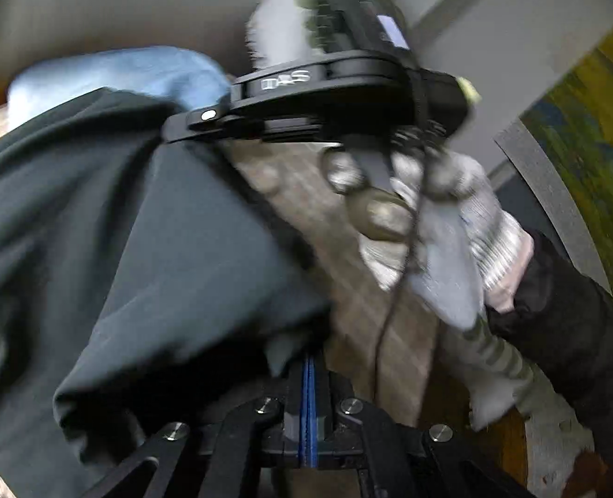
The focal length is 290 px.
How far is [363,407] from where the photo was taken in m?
0.072

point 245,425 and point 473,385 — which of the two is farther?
point 473,385

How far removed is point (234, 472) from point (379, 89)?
0.412 ft

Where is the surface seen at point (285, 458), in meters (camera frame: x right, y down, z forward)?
(-0.005, 0.053, 0.058)

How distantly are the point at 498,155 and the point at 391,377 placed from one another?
1.175m

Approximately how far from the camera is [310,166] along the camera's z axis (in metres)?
0.391

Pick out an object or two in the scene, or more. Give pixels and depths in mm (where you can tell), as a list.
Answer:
- checked bed cover [355,297]: 276 mm
- yellow-green wall hanging [611,148]

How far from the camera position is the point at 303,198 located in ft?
1.089

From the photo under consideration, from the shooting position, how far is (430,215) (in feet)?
0.412

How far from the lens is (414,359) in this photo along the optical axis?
26.4cm

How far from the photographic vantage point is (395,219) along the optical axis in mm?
124

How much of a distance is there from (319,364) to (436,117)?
12.0cm

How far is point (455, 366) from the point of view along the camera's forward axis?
494mm

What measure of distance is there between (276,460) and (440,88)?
145mm

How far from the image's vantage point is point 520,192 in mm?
966

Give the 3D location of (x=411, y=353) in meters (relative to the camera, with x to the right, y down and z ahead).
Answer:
(0.109, 0.107, 0.267)

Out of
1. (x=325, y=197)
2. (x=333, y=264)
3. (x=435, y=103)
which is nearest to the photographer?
(x=435, y=103)

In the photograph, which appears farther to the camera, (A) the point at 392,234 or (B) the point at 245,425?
(A) the point at 392,234
